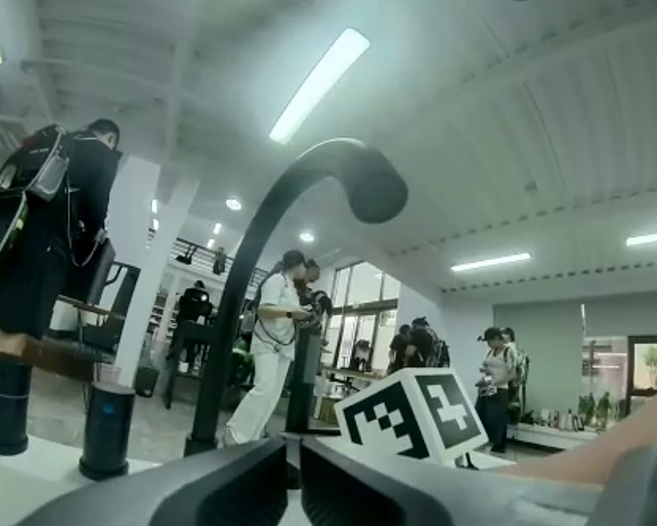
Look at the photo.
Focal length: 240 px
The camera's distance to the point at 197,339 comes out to 1.88 m.
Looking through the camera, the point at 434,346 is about 2.47 m away.
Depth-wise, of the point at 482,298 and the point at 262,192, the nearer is the point at 262,192.
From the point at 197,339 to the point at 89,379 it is 1.21 m.
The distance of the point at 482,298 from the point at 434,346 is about 2.75 m.
